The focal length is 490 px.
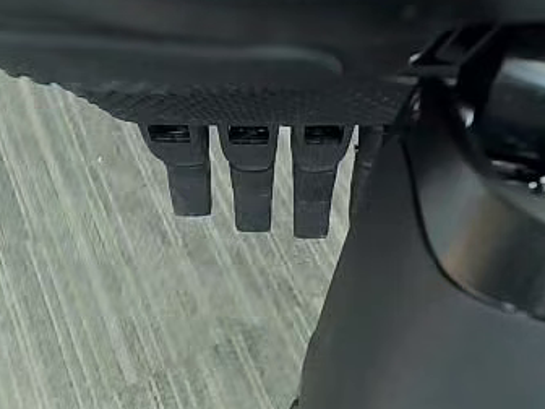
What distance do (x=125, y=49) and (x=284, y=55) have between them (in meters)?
0.019

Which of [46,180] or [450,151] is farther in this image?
[46,180]

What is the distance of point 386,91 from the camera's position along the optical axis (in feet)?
0.257

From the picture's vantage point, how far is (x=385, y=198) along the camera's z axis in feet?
0.220

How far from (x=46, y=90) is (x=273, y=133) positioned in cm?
71.9

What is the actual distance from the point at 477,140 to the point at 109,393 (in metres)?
0.623

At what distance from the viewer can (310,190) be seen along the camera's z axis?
0.143 metres

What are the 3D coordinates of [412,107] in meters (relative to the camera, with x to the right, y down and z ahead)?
(0.020, -0.014, 0.069)

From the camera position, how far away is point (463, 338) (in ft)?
0.195

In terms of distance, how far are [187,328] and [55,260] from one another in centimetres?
19.2

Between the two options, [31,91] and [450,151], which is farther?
[31,91]

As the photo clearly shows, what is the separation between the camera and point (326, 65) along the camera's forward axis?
0.063 meters

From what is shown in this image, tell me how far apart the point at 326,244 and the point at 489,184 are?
1.973 feet

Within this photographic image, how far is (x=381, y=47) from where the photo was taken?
0.059 m

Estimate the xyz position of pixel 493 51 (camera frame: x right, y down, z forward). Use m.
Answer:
(0.027, -0.019, 0.060)

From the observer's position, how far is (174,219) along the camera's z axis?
2.183ft

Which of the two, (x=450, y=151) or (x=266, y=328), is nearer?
(x=450, y=151)

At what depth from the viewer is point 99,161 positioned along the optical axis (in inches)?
27.44

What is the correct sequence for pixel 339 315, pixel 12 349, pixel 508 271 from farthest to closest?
pixel 12 349 > pixel 339 315 > pixel 508 271

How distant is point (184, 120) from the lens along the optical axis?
0.097 metres

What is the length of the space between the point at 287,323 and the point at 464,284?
22.79 inches

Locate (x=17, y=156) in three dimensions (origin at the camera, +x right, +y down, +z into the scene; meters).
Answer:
(-0.353, -0.066, 0.701)

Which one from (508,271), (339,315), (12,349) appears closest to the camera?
(508,271)
